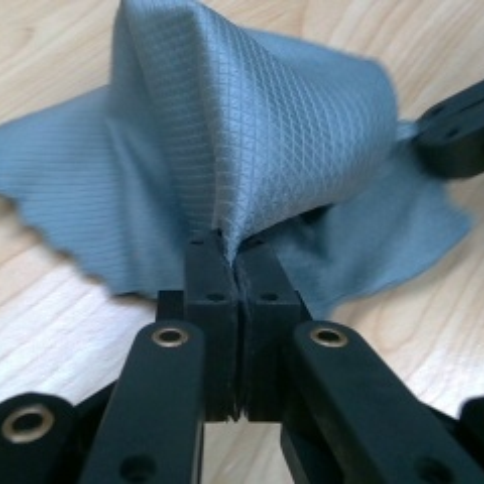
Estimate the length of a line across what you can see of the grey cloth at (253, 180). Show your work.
True size ≈ 16.2 cm
Opposite edges: (46, 110), (451, 247)
Apparent size = sqrt((451 - 46)^2 + (247 - 110)^2) = 428 px
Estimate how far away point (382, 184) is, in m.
0.156
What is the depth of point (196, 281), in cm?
8.7
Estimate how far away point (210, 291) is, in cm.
8.3
